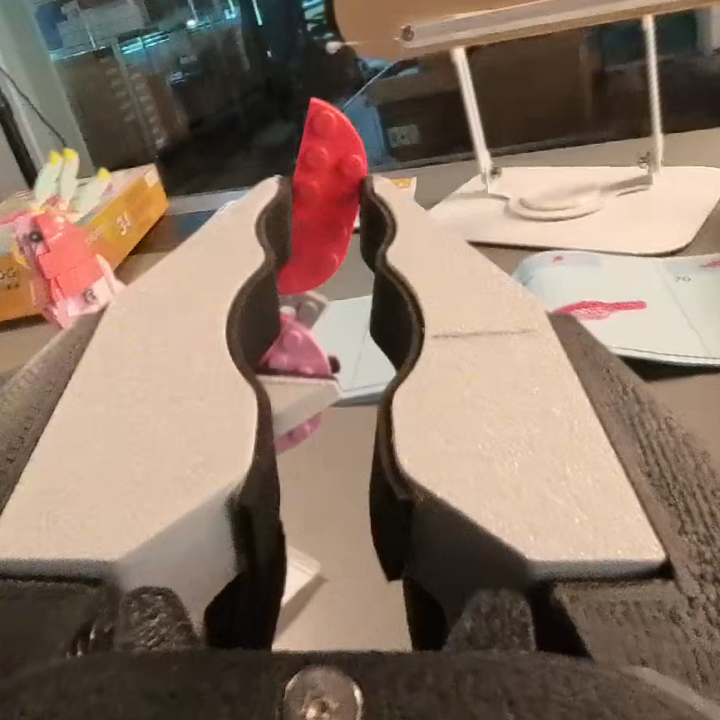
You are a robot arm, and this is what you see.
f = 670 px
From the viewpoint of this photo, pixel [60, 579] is 67 millimeters away.
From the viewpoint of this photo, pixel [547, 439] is 80 millimeters away.
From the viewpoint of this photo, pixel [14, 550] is 68 millimeters away.
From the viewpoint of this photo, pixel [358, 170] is 142 millimeters away.
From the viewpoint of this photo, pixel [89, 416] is 81 millimeters away.
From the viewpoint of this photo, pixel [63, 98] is 3477 millimeters away.
